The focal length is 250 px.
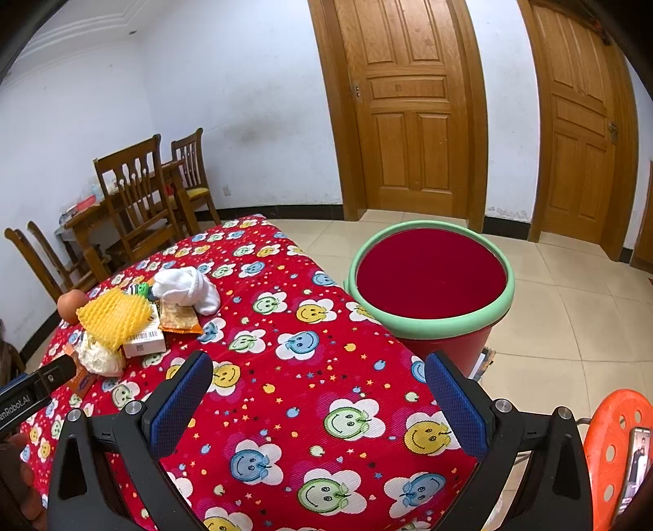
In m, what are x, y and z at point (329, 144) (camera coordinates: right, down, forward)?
(0.060, -0.904, 1.529)

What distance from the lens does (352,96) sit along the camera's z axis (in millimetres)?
1409

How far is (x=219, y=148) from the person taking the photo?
186.9 cm

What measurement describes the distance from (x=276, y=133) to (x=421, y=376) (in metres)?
1.884

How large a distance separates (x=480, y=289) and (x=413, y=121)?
1.512m

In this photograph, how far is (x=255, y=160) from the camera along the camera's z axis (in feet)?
5.973

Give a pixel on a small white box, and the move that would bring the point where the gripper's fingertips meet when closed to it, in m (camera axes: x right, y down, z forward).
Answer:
[144, 343], offset (-0.184, 0.030, 0.080)

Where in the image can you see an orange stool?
(612, 454)

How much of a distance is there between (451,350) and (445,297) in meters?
0.224

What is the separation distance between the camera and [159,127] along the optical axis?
1930 mm

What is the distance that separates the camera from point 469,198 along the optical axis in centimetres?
145.5

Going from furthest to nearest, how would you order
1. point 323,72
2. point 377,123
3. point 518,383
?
point 377,123 > point 323,72 > point 518,383

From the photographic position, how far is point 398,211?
5.991ft

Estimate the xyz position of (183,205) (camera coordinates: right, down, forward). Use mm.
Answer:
(-869, -470, 1386)

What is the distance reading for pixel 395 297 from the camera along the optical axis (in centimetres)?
48.3

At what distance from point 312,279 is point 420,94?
1.669 m

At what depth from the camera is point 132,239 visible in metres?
1.077

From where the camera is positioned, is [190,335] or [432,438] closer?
[432,438]
